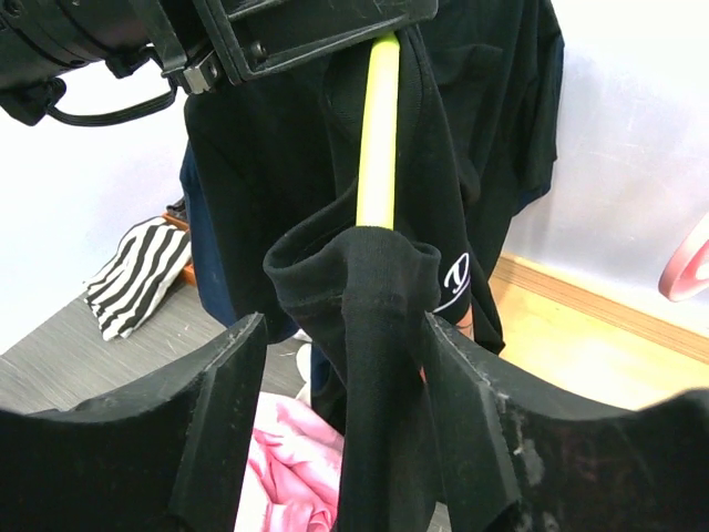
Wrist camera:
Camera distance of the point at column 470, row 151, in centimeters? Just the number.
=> 45.6
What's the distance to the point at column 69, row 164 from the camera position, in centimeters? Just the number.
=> 76.2
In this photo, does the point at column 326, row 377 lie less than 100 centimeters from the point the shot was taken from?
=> Yes.
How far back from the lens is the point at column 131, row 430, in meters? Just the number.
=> 0.059
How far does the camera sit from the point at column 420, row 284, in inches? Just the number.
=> 6.0
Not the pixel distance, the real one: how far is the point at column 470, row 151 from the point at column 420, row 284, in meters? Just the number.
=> 0.346
